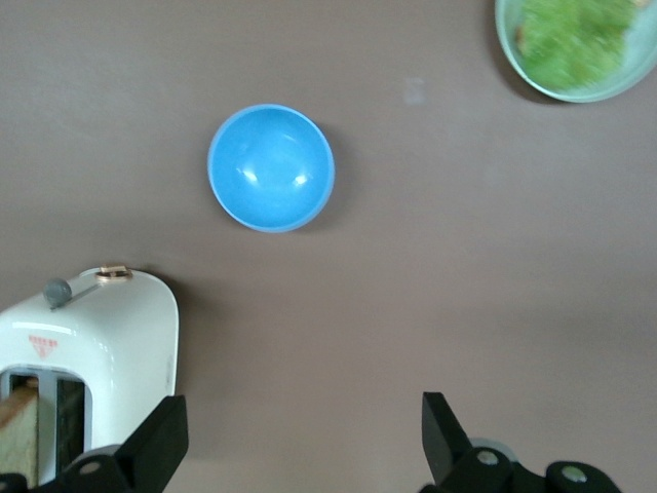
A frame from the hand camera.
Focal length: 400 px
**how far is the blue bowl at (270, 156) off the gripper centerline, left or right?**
63 millimeters to the left

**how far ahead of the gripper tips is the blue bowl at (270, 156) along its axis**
323 millimeters

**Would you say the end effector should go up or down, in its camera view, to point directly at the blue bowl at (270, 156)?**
up

